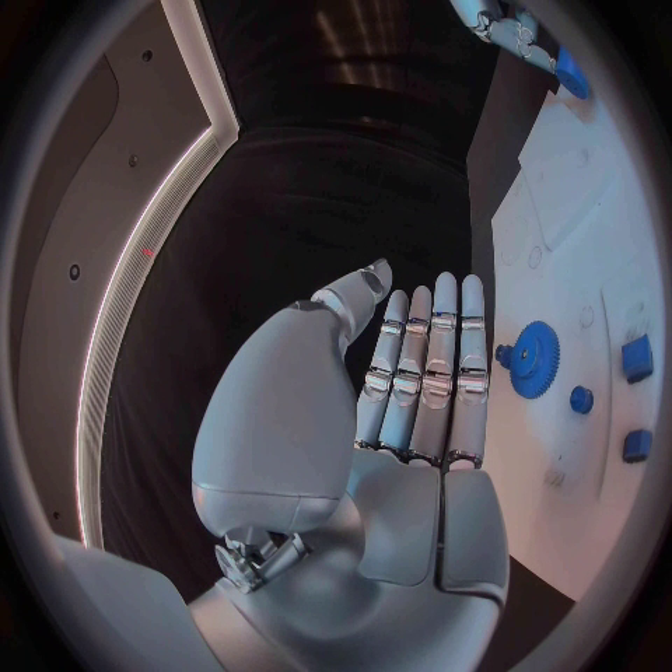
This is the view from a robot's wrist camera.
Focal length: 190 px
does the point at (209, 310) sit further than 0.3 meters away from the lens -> yes
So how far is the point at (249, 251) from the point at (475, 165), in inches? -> Approximately 31.7 inches.
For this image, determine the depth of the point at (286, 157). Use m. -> The point at (286, 157) sits about 0.845 meters away.
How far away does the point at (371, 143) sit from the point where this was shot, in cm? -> Approximately 77.5 centimeters.
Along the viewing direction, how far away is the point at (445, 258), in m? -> 0.584 meters.
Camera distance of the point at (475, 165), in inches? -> About 12.9 inches.
